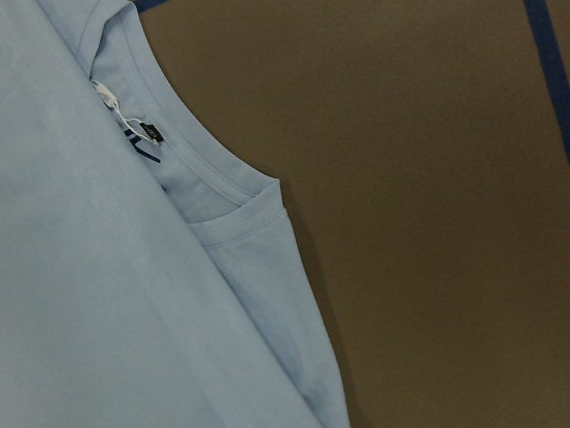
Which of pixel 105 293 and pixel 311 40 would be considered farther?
pixel 105 293

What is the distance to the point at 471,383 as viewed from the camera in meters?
0.259

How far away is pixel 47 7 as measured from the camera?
0.337m

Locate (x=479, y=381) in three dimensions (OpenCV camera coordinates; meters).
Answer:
(0.105, 0.090, 0.258)

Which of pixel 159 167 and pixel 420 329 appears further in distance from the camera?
pixel 159 167

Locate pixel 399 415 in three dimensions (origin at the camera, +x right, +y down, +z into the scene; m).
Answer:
(0.065, 0.114, 0.269)

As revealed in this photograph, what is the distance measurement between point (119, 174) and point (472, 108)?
221 millimetres

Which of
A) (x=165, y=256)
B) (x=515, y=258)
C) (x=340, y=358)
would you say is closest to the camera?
(x=515, y=258)

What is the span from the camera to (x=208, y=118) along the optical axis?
0.304 metres

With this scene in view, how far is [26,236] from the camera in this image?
1.125 ft

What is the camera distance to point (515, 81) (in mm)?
255

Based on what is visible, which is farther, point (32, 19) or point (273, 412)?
point (32, 19)

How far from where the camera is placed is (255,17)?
0.295 m

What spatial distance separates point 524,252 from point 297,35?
17.7cm

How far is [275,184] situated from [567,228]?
15.8cm

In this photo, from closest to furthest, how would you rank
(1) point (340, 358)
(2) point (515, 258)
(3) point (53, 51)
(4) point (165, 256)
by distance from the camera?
1. (2) point (515, 258)
2. (1) point (340, 358)
3. (4) point (165, 256)
4. (3) point (53, 51)

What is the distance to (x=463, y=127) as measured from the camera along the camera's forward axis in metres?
0.262

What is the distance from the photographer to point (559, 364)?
0.812 feet

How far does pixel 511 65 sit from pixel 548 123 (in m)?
0.036

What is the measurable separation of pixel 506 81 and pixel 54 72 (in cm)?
29.2

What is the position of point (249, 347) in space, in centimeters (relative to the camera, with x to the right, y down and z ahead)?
(-2.2, 8.3, 29.4)

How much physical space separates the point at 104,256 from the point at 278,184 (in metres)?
0.132

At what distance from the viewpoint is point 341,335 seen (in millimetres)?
280
